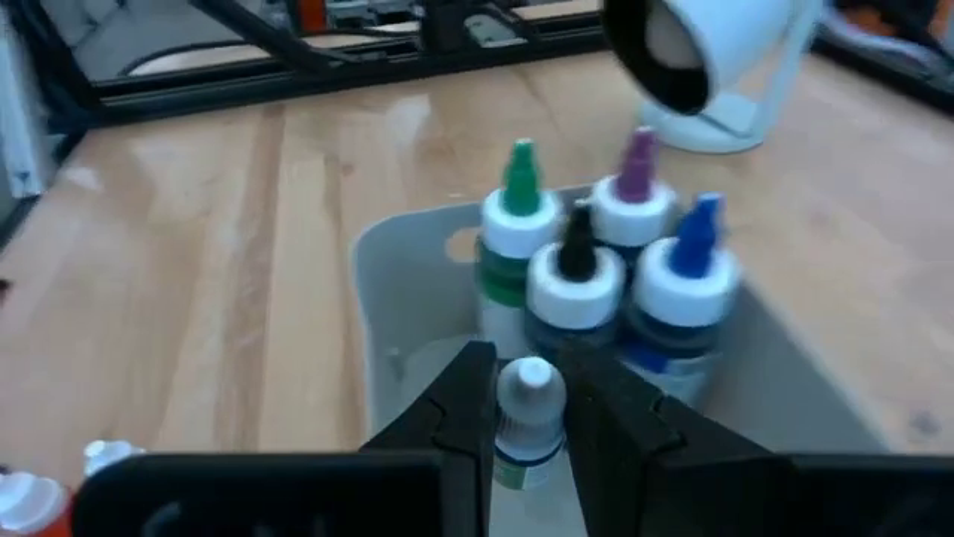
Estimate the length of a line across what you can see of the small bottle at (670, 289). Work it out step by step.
Physical span ≈ 2.9 cm
Opposite edges: (635, 279), (729, 306)
Span in the image = sqrt((729 - 635)^2 + (306 - 279)^2) = 98 px
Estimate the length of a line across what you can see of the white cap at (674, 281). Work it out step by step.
Physical span ≈ 2.7 cm
Opposite edges: (639, 274), (733, 294)
Span in the image = sqrt((733 - 639)^2 + (294 - 274)^2) = 96 px
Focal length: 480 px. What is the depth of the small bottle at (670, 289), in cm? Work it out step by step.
Distance from the camera = focal length * physical span / span in the image = 480 * 2.9 / 98 = 14.2 cm
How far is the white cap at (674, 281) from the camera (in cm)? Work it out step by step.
Distance from the camera = focal length * physical span / span in the image = 480 * 2.7 / 96 = 13.5 cm
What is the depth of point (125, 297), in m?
0.29
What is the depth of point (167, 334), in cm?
26.7
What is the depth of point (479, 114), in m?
0.43
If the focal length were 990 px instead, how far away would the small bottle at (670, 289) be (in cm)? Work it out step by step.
Distance from the camera = focal length * physical span / span in the image = 990 * 2.9 / 98 = 29.3 cm
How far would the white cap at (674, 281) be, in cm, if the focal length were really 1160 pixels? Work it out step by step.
Distance from the camera = focal length * physical span / span in the image = 1160 * 2.7 / 96 = 32.6 cm
